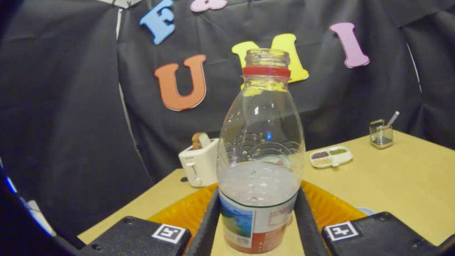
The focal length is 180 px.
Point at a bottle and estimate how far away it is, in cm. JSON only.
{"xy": [261, 143], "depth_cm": 10.0}
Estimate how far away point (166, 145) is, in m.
0.939
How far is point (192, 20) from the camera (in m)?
0.947
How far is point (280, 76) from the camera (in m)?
0.105
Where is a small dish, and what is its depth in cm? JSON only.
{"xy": [330, 157], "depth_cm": 62.2}
